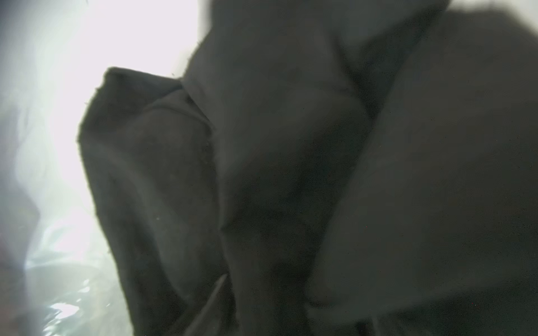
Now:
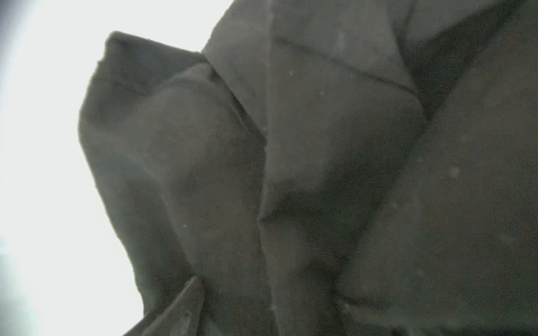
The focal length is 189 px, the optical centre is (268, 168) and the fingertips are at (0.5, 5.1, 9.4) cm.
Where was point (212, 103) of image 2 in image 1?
[187, 118]
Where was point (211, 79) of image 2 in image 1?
[186, 101]
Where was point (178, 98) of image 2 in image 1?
[159, 116]
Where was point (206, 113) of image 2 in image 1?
[183, 126]
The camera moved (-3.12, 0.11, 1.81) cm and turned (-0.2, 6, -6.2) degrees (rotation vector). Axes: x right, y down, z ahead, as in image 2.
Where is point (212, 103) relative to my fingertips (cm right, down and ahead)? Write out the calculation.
Same point in image 1: (187, 118)
Lens distortion: small
With the camera's turn undone = (187, 118) rotated by (0.2, -6, 6.2) degrees = (169, 105)
Shift in x = 169 - 212 = -43 px
Pixels from centre = 169 - 268 = -99 px
Depth = (focal length · move right - pixels from centre · move ahead) / shift = (189 · (-3.12) - (-99) · 1.81) / (-43) = (-589.68 - (-179.19)) / (-43) = -410.49 / (-43) = 9.5 cm
Right of the camera ≈ -2.9 cm
Down from the camera ≈ -3.1 cm
From the fingertips = (right, down, depth) - fingertips = (-2.9, -3.1, 9.5) - (0.5, 5.1, 9.4) = (-3.4, -8.2, 0.1) cm
Between the fingers? no
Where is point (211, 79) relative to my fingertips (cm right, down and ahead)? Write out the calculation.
Same point in image 1: (186, 101)
Lens distortion: small
With the camera's turn undone = (186, 101) rotated by (0.2, -6, 6.2) degrees = (170, 87)
Shift in x = 170 - 211 = -41 px
Pixels from centre = 170 - 268 = -98 px
Depth = (focal length · move right - pixels from centre · move ahead) / shift = (189 · (-3.12) - (-98) · 1.81) / (-41) = (-589.68 - (-177.38)) / (-41) = -412.3 / (-41) = 10.1 cm
Right of the camera ≈ -3.1 cm
Down from the camera ≈ -4.5 cm
From the fingertips = (right, down, depth) - fingertips = (-3.1, -4.5, 10.1) - (0.5, 5.1, 9.4) = (-3.6, -9.6, 0.7) cm
Between the fingers? no
